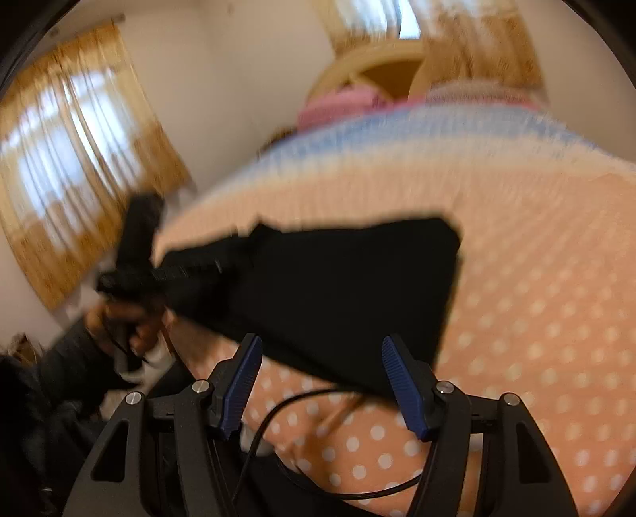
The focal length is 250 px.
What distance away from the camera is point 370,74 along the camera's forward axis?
138.9 centimetres

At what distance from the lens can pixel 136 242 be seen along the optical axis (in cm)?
20.4

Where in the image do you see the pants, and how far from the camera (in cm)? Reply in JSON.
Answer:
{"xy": [338, 286], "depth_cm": 19.8}

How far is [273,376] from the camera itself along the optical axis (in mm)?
201

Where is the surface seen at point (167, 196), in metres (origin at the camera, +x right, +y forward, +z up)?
(-1.228, 1.627, 0.630)

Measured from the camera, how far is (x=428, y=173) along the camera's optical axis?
1.080 feet

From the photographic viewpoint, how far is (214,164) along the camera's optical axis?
1.932 metres

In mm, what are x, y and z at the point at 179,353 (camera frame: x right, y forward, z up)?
(-194, 283, -109)

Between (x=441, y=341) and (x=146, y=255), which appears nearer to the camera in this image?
(x=441, y=341)

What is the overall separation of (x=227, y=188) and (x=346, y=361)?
88.3cm

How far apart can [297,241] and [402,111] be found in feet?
3.875

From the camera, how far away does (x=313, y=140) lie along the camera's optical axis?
100.6cm

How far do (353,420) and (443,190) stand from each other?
0.928 ft

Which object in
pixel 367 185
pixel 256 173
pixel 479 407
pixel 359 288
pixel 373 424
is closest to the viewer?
pixel 479 407

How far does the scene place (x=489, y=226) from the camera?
0.193 meters

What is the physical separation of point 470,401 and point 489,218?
0.207 metres

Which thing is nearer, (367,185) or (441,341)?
(441,341)

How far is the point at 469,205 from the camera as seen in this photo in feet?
0.752
